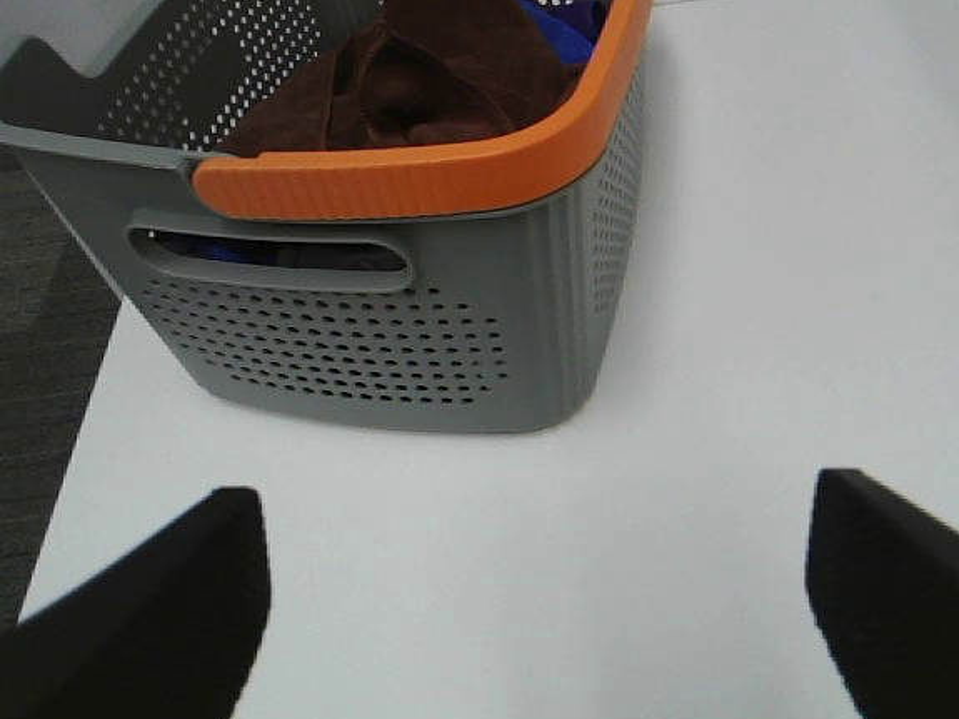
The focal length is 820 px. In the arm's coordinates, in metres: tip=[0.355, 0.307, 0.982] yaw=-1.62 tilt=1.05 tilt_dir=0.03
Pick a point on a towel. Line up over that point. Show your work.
Towel: at (419, 57)
Spot straight below the gripper: below the picture
Gap right in the picture: about -0.076 m
Gap up in the picture: about 0.349 m
Picture right, in the arm's axes = (cos(yaw), sin(yaw)) = (cos(-1.62), sin(-1.62)) = (-0.049, -0.999)
Picture up, in the arm's axes = (-sin(yaw), cos(yaw)) = (0.999, -0.049)
Move = gap right * picture right + gap up * picture up = -0.076 * (-0.049, -0.999) + 0.349 * (0.999, -0.049) = (0.352, 0.059) m
Goal = tip + move = (0.355, 0.307) + (0.352, 0.059) = (0.707, 0.366) m
Distance to move = sqrt(0.352^2 + 0.059^2) = 0.357 m
Lined up to begin with (within 0.02 m)? 0.357 >= 0.02, so no
